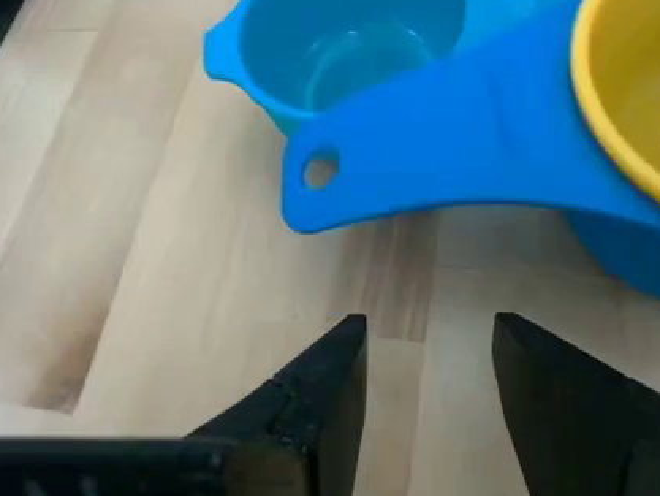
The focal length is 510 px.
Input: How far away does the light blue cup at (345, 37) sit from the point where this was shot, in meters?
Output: around 0.160 m
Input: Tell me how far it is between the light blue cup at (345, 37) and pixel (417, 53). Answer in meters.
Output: around 0.023 m
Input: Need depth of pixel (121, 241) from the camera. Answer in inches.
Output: around 6.6 in
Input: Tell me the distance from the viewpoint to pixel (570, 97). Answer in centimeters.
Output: around 7.9 cm
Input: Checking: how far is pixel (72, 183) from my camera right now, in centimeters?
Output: around 18.4 cm
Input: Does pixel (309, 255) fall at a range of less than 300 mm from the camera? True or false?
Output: true
